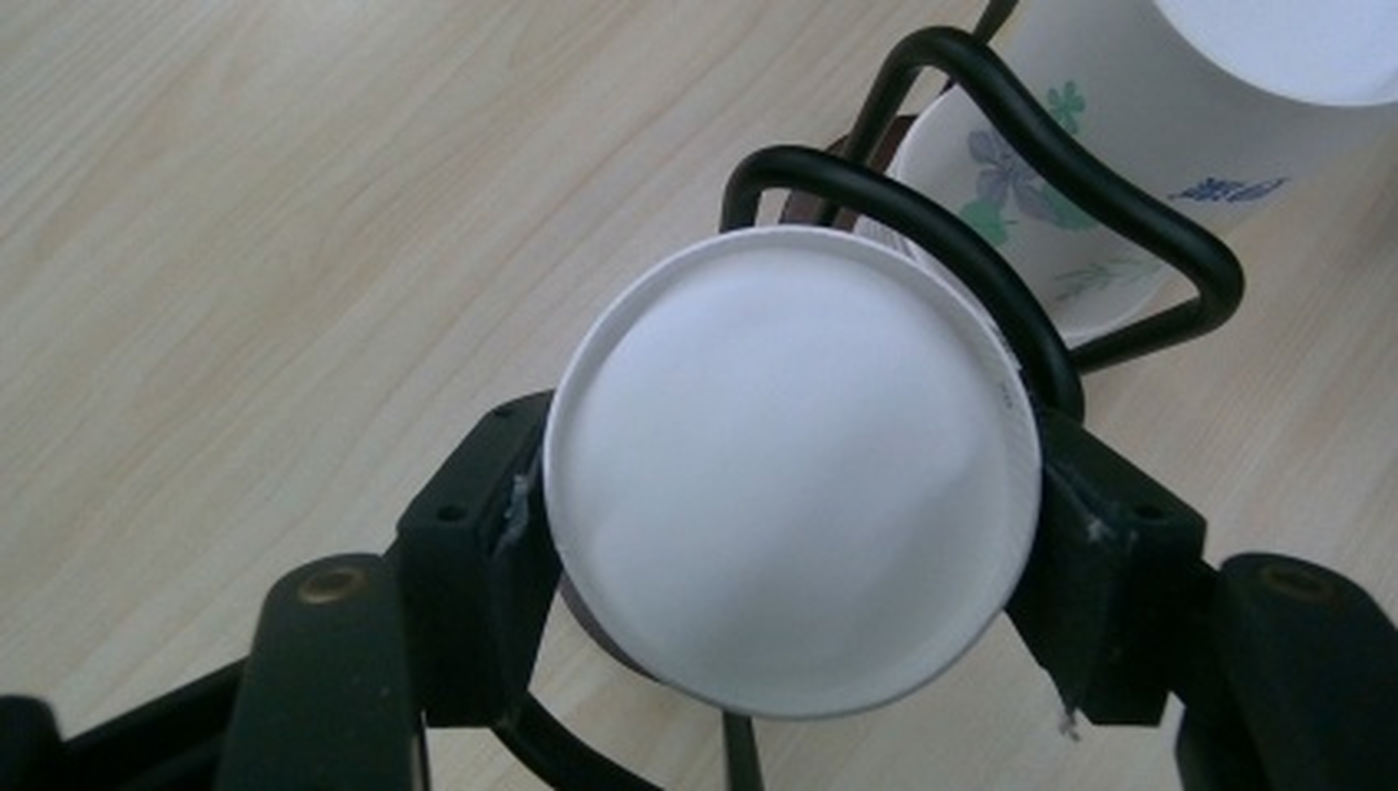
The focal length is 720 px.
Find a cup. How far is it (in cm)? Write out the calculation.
Position in the image: (792, 439)
Opposite edges: (545, 472), (1036, 472)
Size in the image = 1036 - 545 = 491 px
Real size ≈ 5.4 cm
Distance = focal length × real size / size in the image = 720 × 5.4 / 491 = 7.9 cm
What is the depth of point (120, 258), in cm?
23.1
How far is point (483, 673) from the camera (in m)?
0.072
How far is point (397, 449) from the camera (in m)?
0.222
